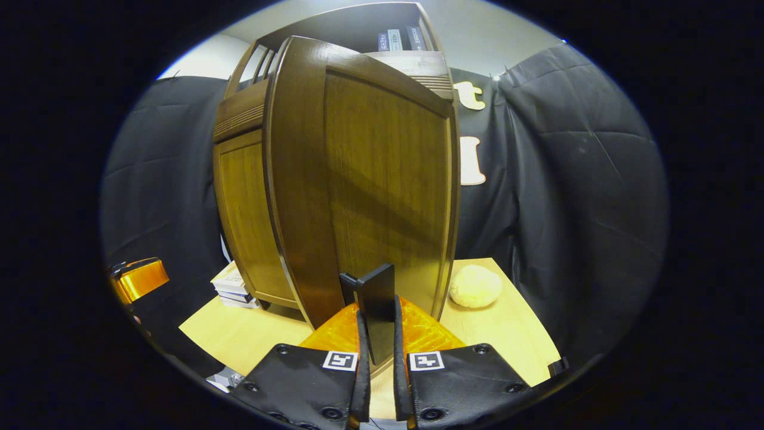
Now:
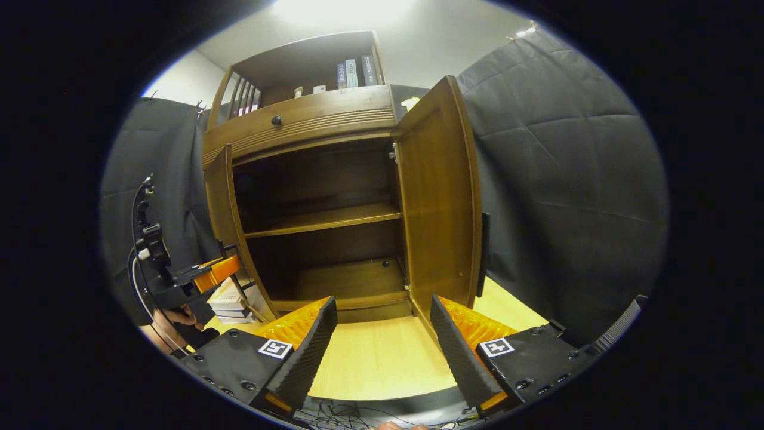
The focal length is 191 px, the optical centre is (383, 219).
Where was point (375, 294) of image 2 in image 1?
hidden
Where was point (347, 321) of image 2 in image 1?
hidden
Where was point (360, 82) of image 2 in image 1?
[409, 51]
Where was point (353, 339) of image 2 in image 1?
hidden
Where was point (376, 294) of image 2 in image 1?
hidden
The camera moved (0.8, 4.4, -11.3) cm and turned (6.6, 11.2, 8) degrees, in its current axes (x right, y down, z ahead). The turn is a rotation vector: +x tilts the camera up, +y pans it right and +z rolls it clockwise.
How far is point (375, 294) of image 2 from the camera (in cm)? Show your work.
Same point in image 1: hidden, so can't triangulate
Estimated depth: about 59.1 cm
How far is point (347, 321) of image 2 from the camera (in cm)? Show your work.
Same point in image 1: hidden, so can't triangulate
Estimated depth: about 57.5 cm
